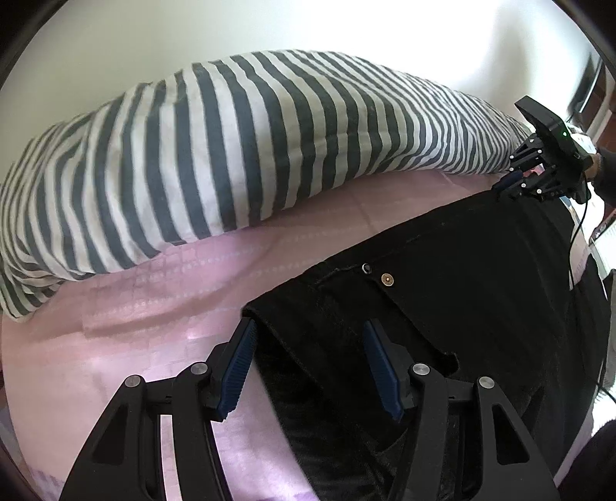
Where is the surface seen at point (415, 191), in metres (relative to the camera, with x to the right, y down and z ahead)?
(0.097, -0.063, 0.194)

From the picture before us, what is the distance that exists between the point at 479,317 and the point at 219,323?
0.163m

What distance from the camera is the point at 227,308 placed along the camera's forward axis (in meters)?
0.128

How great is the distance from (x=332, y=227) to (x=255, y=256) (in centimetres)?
5.6

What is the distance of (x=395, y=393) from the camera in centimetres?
6.8

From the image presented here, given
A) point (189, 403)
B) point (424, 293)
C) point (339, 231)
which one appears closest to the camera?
point (189, 403)

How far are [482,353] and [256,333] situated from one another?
0.137m

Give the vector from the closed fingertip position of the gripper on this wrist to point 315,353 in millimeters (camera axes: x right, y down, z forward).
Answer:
(4, 10, -20)

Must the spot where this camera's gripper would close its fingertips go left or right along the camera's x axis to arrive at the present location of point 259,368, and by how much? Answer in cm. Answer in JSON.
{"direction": "left", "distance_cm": 2.4}

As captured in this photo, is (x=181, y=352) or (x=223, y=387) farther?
(x=181, y=352)

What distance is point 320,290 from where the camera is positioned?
12.8 centimetres

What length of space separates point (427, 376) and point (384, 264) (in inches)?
3.21

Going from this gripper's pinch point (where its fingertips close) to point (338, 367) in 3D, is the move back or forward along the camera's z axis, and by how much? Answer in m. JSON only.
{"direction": "back", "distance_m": 0.023}

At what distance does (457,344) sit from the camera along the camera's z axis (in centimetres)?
11.3

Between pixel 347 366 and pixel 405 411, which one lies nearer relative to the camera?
pixel 405 411

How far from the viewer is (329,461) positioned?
88mm

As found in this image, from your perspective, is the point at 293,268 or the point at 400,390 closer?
the point at 400,390

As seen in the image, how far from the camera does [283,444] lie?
92 millimetres

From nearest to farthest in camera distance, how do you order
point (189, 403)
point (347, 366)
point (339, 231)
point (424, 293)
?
1. point (189, 403)
2. point (347, 366)
3. point (424, 293)
4. point (339, 231)

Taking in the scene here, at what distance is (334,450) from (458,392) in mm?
68

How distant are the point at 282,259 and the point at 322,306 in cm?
4.2

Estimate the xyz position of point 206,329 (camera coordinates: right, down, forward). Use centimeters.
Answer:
(-5.6, 3.8, 12.1)

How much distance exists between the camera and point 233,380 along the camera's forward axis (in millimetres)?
78

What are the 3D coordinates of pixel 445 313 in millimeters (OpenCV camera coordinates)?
(83, 32, 124)

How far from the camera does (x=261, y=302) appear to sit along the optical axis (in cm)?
12.0

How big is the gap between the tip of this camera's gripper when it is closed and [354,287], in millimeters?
33

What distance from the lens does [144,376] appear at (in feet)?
0.330
